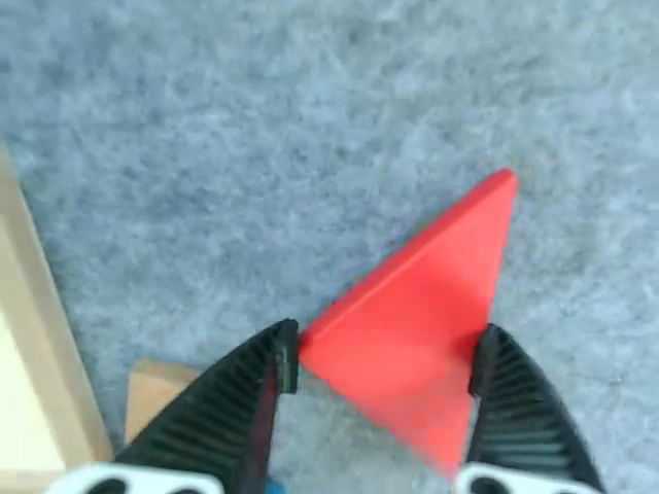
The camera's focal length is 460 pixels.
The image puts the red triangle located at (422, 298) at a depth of 0.111 meters.
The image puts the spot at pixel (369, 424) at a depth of 0.142 meters.
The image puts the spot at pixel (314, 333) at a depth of 0.116 meters.
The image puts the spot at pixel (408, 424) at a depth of 0.128 meters.
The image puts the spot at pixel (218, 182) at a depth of 0.110 meters.
